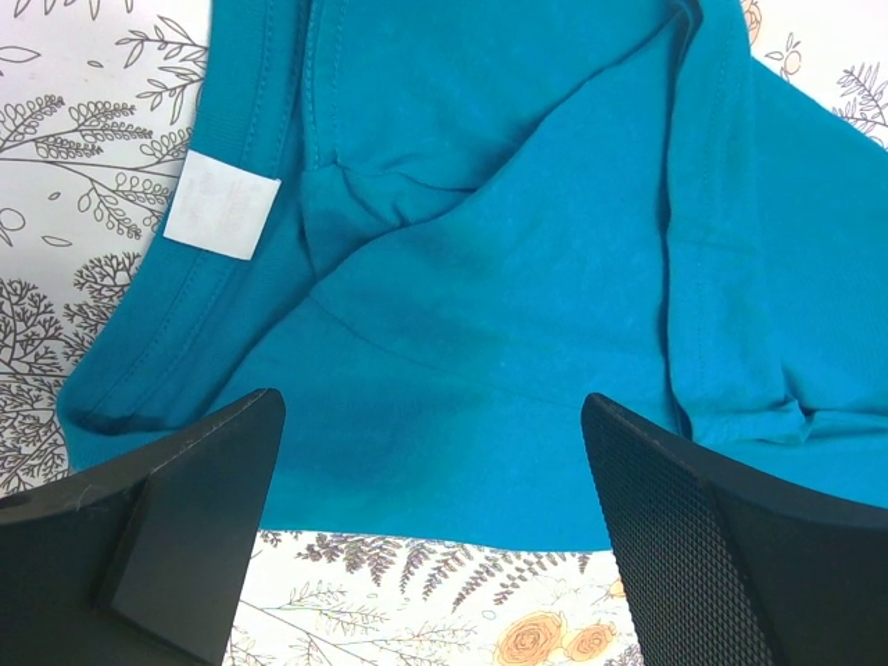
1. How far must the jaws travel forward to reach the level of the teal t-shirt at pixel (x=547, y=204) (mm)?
That'd be 61 mm.
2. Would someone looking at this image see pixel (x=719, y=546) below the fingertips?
Yep.
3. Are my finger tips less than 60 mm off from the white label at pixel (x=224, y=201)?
nope
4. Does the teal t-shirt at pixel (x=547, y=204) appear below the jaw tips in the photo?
Nope.
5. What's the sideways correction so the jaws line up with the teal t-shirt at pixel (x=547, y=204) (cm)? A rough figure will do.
It comes to 4 cm to the right.
